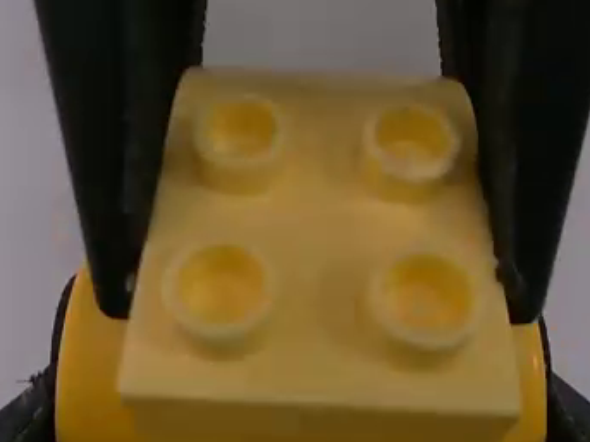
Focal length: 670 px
The sideways correction needed to align the end effector with the mounted block @ (x=319, y=322) is 2 millimeters to the right.
In the eye-in-hand camera, the up/down gap between the gripper's aim and the mounted block @ (x=319, y=322) is 35 millimeters up.
